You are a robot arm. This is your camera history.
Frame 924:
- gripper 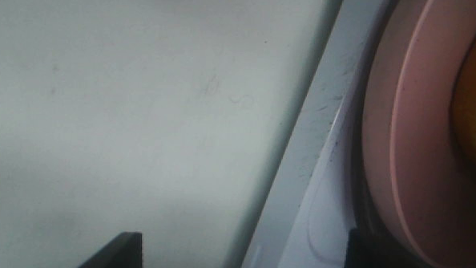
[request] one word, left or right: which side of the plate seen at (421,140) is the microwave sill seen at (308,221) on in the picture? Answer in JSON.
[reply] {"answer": "left"}
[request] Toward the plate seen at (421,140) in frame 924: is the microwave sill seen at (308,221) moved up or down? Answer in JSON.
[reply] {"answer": "up"}
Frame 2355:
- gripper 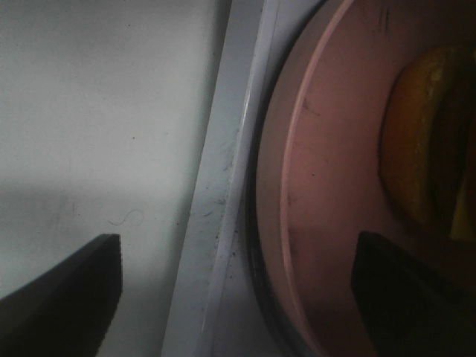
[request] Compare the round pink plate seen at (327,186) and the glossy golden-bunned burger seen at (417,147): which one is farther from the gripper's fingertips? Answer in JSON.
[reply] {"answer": "glossy golden-bunned burger"}
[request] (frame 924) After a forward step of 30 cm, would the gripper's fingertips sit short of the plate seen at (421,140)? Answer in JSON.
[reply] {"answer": false}
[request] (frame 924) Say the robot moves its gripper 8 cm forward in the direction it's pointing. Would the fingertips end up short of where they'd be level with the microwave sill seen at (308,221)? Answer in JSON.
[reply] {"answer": true}
